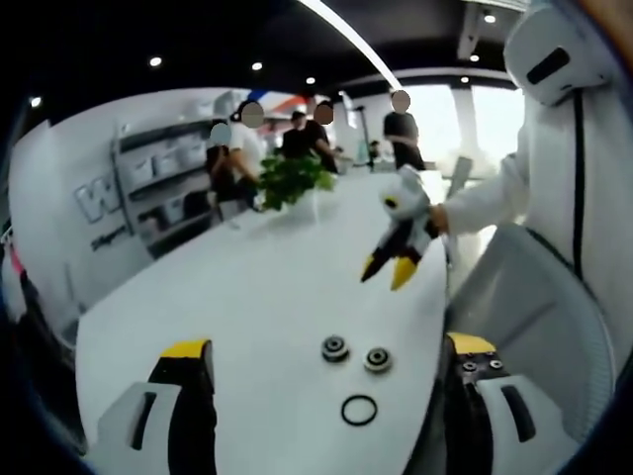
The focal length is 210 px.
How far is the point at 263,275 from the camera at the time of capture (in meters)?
0.55

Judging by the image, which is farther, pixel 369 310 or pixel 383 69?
pixel 383 69

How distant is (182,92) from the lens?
1801 mm

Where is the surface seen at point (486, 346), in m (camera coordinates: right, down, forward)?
(0.081, 0.052, 0.072)

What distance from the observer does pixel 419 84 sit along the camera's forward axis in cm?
368.2

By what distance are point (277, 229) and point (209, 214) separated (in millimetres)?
1727

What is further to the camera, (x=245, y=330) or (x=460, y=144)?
(x=460, y=144)

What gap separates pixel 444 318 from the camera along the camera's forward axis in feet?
1.03

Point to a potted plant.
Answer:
(292, 178)

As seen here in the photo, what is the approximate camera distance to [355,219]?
32.71 inches

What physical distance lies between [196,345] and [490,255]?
36.7 cm

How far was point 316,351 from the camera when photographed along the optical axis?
0.30 metres

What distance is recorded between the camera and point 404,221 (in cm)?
35.0

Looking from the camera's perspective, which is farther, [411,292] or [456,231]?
[411,292]

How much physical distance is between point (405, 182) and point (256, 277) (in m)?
0.44

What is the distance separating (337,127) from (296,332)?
18.407 feet

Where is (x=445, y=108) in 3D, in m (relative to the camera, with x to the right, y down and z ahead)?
(2.950, -3.245, 3.689)

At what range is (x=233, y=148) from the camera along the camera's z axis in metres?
1.38
